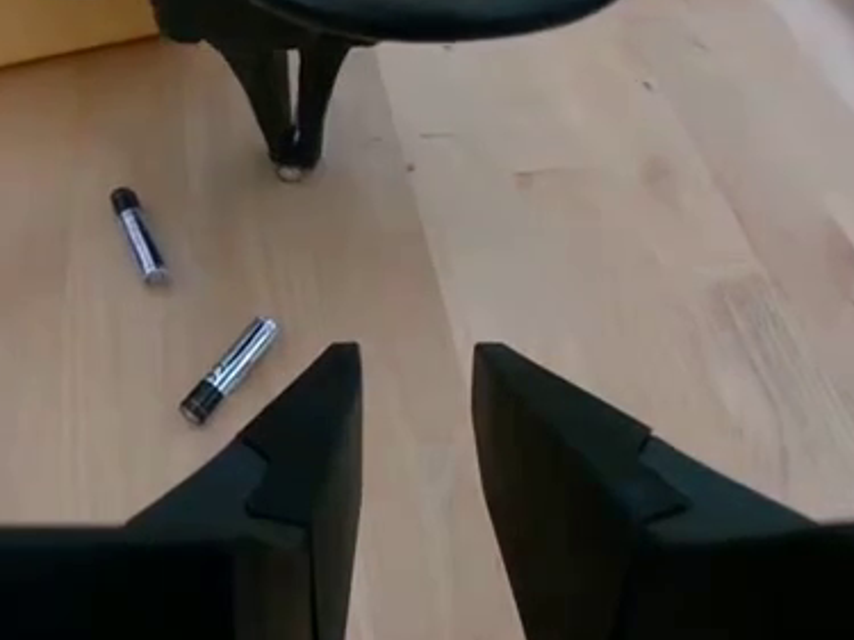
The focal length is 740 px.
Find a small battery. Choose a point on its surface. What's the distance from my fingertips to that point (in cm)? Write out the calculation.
Where the fingertips would meet: pixel (423, 368), depth ≈ 10.9 cm
Small battery: pixel (226, 374), depth ≈ 25.2 cm
Ahead = object depth - fingertip depth = 25.2 - 10.9 = 14.3 cm
Right of the fingertips ≈ -5.3 cm
Down from the fingertips ≈ 2.7 cm
Distance = sqrt(ahead^2 + right^2 + down^2) = sqrt(14.3^2 + (-5.3)^2 + 2.7^2) = 15.5 cm
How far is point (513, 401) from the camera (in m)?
0.085
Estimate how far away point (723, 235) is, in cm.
31.7
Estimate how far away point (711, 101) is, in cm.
36.7
